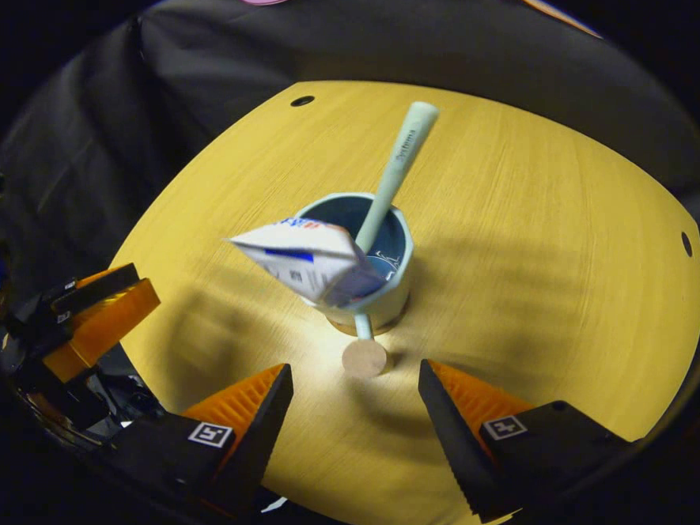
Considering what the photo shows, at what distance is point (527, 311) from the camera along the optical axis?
17.5 cm

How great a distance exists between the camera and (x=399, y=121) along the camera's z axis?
1.034ft

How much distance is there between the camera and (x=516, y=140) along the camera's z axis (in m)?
0.257

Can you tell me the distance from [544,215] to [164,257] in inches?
19.41

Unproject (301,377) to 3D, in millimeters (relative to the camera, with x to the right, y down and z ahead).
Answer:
(-42, 114, 198)

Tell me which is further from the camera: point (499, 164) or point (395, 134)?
point (395, 134)

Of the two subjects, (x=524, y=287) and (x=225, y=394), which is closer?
(x=225, y=394)

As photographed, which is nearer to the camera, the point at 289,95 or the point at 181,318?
the point at 181,318

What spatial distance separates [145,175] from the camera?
17.06 inches

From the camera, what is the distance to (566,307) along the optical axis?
163 mm

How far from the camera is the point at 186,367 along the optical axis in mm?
224

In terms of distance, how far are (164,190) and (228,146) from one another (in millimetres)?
166

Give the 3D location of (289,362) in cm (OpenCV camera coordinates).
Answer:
(-5.4, 10.1, 20.7)

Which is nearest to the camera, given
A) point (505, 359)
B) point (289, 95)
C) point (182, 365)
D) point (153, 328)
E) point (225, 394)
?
point (225, 394)

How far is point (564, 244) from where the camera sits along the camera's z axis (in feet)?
0.614

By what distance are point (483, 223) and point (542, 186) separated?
109mm

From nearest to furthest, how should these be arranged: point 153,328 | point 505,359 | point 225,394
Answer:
point 225,394 → point 505,359 → point 153,328

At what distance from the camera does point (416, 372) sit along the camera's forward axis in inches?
7.11

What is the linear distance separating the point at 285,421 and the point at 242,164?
0.393 meters

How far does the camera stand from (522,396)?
0.144 m

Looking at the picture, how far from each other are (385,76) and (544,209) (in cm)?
42.7

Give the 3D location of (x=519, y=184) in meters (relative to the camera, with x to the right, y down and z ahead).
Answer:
(0.191, -0.101, 0.228)

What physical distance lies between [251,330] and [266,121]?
0.427m
